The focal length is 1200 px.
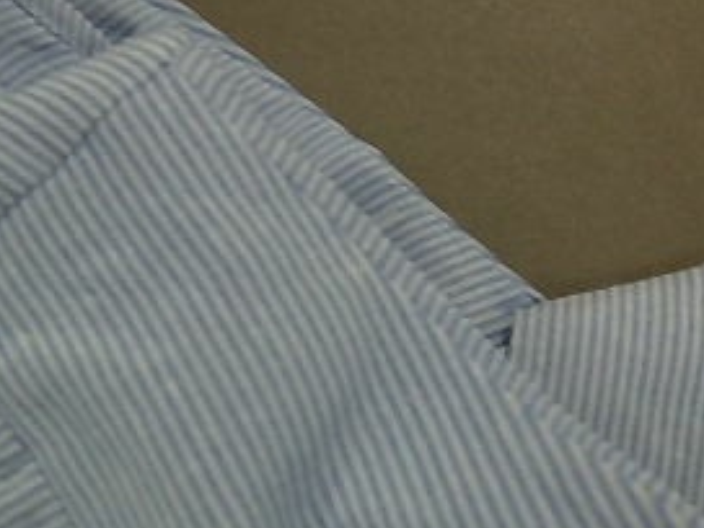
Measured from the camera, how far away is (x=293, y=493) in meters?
0.19

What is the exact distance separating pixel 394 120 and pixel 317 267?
6.5 centimetres

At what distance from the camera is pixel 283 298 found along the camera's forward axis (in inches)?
7.90

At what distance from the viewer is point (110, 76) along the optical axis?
20.6cm

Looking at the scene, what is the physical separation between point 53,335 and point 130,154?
3.4cm

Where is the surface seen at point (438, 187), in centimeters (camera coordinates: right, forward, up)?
(1.7, 25.4, 1.6)

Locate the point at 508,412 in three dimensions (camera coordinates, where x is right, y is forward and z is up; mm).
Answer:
(24, 190, -23)

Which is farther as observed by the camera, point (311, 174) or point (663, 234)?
point (663, 234)

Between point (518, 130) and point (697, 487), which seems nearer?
point (697, 487)

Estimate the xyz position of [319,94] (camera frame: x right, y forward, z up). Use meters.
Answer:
(-0.007, 0.258, 0.036)

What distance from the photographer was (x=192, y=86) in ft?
0.68

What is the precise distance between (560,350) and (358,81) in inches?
2.77

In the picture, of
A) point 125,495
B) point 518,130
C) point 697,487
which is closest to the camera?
point 125,495

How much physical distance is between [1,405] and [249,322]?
46mm

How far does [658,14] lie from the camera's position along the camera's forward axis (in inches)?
10.49

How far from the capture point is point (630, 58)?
0.865 ft

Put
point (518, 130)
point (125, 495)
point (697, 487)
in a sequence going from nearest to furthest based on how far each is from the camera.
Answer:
point (125, 495) < point (697, 487) < point (518, 130)

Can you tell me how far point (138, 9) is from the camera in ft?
0.85

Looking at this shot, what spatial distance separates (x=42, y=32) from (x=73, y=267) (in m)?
0.06

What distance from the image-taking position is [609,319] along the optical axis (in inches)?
9.65

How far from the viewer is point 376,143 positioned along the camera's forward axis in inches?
10.08

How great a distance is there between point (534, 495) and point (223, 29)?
128mm
